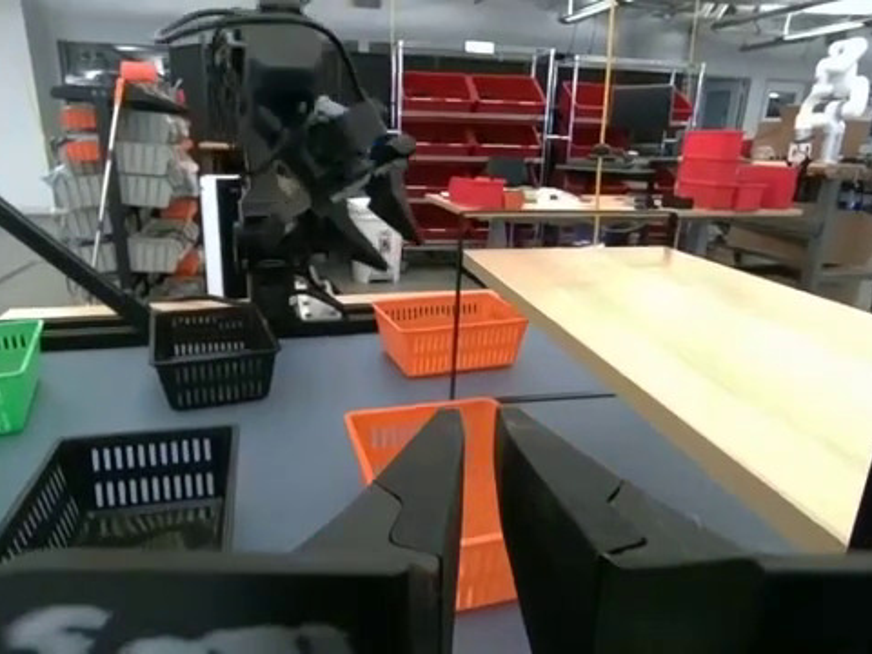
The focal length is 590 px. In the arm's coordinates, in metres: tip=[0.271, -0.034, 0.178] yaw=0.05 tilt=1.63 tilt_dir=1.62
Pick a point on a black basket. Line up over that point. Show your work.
Black basket: at (217, 384)
Going straight down, the gripper lands at: (466, 608)
Gap right in the picture ≈ -0.178 m
Gap up in the picture ≈ 0.360 m
Picture right, in the arm's axes = (cos(yaw), sin(yaw)) = (cos(0.05), sin(0.05)) = (0.999, 0.050)
Picture up, in the arm's axes = (-sin(yaw), cos(yaw)) = (-0.050, 0.999)
Move = gap right × picture right + gap up × picture up = -0.178 × (0.999, 0.050) + 0.360 × (-0.050, 0.999) = (-0.196, 0.351) m
Target = tip + move = (0.271, -0.034) + (-0.196, 0.351) = (0.075, 0.317) m
Distance to move = √((-0.196)² + 0.351²) = 0.402 m
Already lined up (within 0.02 m)? 0.402 ≥ 0.02, so no
